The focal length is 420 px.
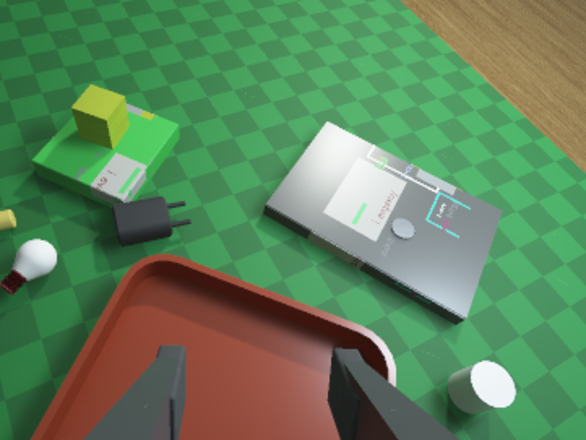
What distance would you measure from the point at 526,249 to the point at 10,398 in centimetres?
44.5

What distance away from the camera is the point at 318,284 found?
0.354 metres

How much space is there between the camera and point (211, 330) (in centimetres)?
30.9

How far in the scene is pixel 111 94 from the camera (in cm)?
34.1

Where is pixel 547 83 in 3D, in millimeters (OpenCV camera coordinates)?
(966, -525, 1829)

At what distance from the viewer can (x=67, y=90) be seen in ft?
1.338

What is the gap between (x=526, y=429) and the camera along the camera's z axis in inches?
12.99

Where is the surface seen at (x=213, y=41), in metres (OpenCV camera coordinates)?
(-0.099, -0.209, 0.496)

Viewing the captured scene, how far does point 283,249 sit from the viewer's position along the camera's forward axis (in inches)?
14.36

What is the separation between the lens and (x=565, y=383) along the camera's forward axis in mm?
358

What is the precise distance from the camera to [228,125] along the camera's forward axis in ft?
1.406

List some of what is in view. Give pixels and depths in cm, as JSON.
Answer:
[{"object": "tray", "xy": [232, 382], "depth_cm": 29.2}, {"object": "block", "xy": [101, 116], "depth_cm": 32.7}, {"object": "plug", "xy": [145, 220], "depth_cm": 32.2}, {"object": "book", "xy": [361, 213], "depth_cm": 38.6}, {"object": "bulb", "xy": [30, 265], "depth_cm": 28.1}, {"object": "box", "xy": [106, 164], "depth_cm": 34.5}]
